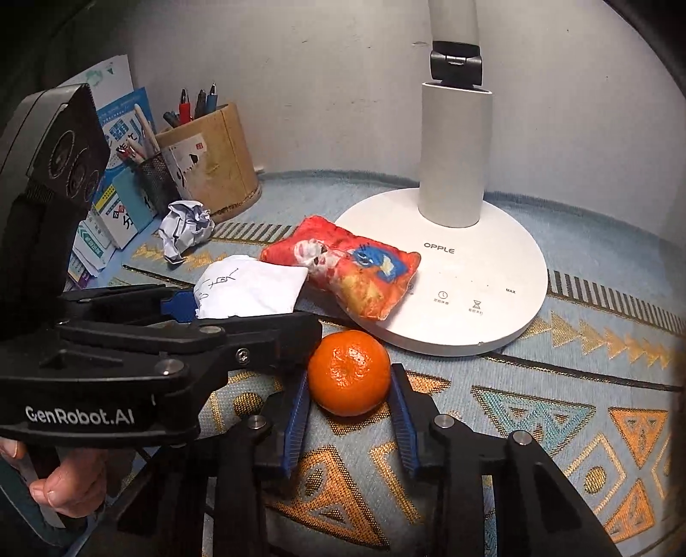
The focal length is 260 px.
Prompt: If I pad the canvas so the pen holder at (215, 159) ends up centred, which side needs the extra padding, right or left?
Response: left

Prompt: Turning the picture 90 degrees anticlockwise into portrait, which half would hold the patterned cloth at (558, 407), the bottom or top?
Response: top

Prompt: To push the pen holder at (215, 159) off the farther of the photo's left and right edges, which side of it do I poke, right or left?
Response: left

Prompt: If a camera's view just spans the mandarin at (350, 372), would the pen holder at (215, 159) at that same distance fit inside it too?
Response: no

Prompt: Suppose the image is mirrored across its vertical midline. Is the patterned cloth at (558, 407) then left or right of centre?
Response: left

